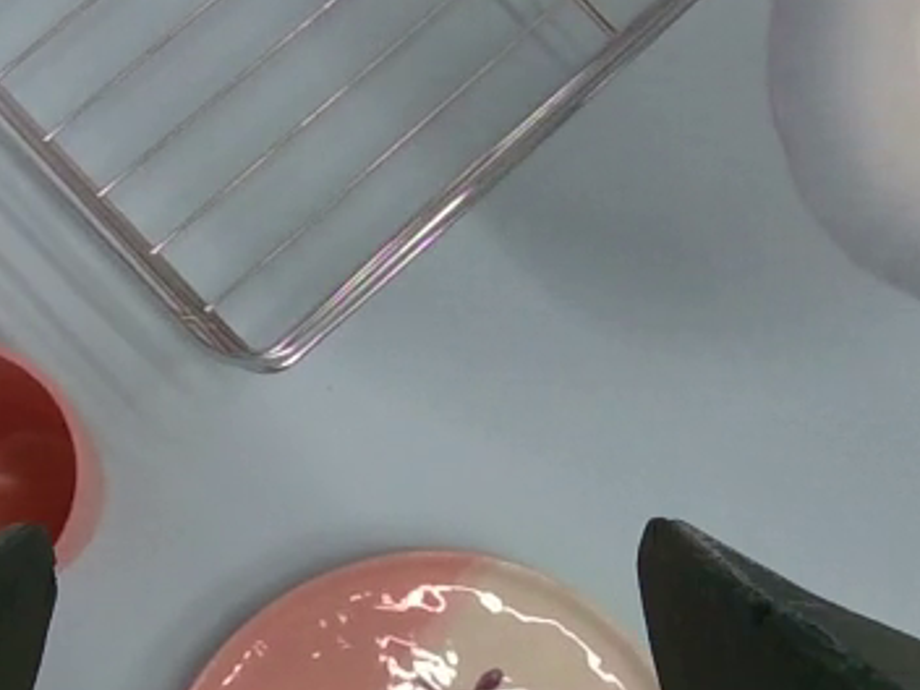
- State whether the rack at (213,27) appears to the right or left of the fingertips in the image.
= left
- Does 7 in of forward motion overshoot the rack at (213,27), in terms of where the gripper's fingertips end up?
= No.
